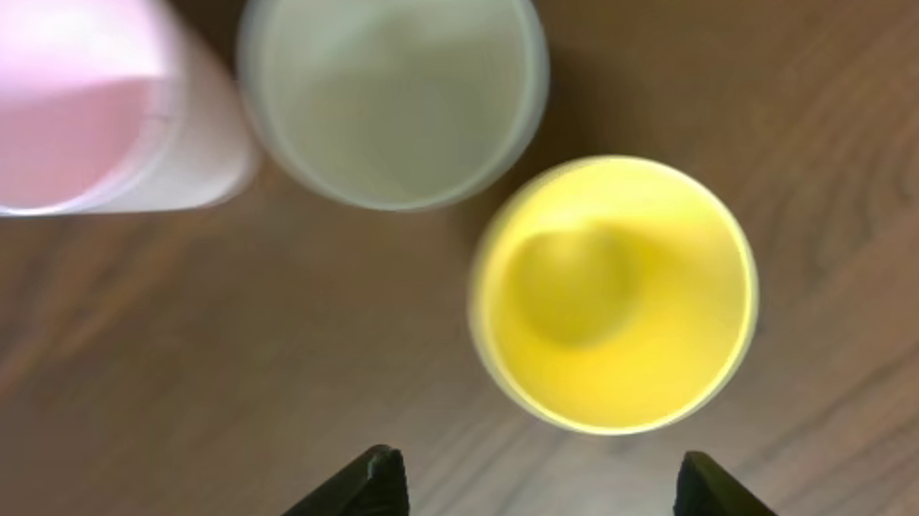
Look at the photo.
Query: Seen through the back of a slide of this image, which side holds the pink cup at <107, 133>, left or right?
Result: Right
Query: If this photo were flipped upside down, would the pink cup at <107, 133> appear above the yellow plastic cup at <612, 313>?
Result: No
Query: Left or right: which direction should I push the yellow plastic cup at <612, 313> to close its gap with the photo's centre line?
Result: Left
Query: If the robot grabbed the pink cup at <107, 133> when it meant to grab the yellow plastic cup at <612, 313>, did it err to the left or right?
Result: Left
